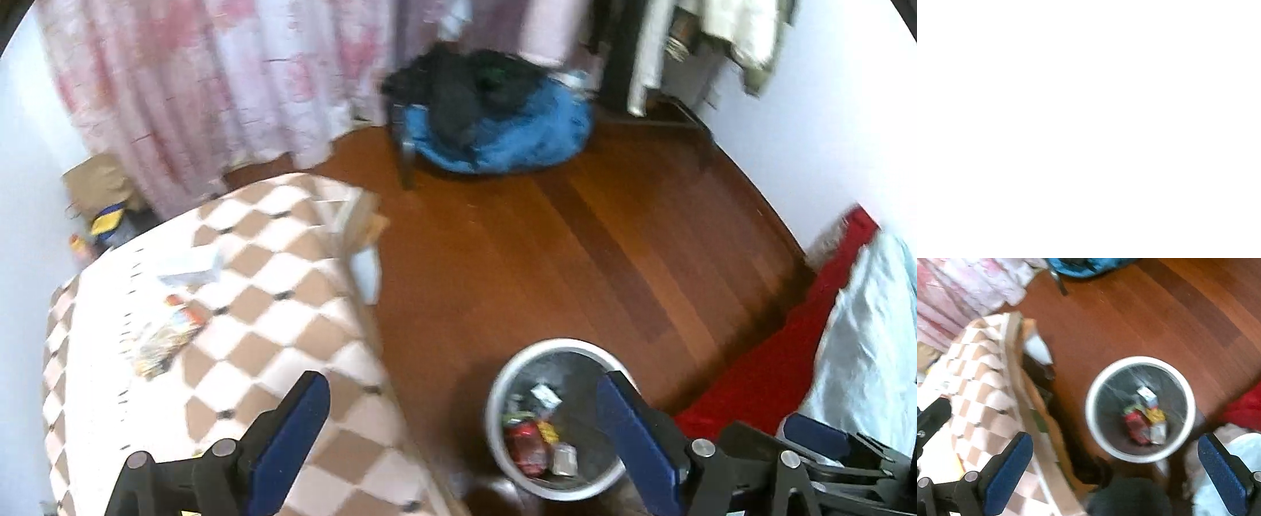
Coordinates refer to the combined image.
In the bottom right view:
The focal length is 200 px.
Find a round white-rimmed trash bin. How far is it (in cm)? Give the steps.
Location: (1091, 419)
Edge pixels: (1098, 374), (1182, 445)
Span in pixels = √((1182 - 1098)² + (445 - 374)²) = 110 px
True span ≈ 25.9 cm
Distance = focal length × true span / span in pixels = 200 × 25.9 / 110 = 47.1 cm
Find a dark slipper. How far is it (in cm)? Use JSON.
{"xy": [1093, 471], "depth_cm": 65.7}
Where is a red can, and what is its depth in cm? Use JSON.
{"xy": [1136, 423], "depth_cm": 57.4}
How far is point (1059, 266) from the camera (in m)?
0.866
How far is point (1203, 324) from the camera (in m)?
0.761
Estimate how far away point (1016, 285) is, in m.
0.999
